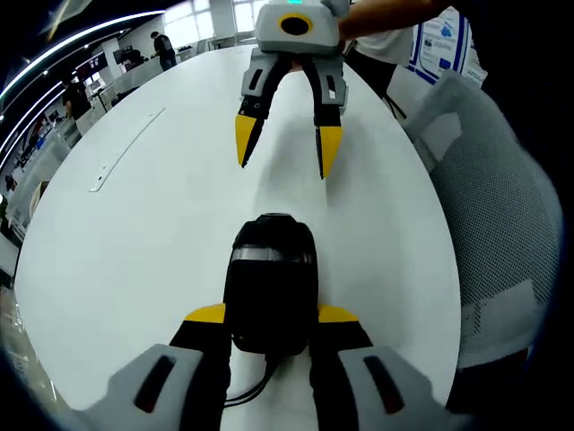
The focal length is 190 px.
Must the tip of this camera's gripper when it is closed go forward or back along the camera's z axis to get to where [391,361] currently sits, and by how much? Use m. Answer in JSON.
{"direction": "back", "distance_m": 0.068}

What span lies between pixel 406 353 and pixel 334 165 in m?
0.232

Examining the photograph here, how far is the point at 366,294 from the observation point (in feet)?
0.484

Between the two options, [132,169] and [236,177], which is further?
[132,169]

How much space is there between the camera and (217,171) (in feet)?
0.759

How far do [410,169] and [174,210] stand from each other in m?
0.332

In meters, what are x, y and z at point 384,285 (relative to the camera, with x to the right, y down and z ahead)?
(0.100, 0.062, 0.150)

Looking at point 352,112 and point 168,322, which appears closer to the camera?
point 168,322

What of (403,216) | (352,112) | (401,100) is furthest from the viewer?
(401,100)

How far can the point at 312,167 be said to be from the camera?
0.229m

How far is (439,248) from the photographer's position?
16.4 cm

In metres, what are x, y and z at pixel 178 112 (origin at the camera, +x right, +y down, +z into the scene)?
(-0.235, -0.253, 0.355)

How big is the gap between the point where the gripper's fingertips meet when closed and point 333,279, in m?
0.062

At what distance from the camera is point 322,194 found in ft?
0.678

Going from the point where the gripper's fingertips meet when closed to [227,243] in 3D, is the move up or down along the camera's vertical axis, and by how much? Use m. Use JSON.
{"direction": "up", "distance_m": 0.035}

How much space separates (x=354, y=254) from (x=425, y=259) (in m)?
0.090

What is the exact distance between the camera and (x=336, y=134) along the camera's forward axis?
6.11 inches

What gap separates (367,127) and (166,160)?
1.143 ft

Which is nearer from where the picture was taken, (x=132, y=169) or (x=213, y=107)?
(x=132, y=169)

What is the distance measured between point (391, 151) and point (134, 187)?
1.334 ft

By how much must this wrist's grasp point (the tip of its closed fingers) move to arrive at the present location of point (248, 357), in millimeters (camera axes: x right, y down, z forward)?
(-27, 54, 8)

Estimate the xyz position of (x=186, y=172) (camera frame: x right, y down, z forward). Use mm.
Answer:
(-125, -64, 235)

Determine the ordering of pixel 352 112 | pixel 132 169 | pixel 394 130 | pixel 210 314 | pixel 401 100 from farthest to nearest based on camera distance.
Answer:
pixel 401 100, pixel 352 112, pixel 394 130, pixel 132 169, pixel 210 314

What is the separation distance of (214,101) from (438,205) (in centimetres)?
48.6

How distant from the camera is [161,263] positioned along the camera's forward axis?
0.550 ft

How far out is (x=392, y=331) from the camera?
4.96 inches

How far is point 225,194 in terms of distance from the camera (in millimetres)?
211
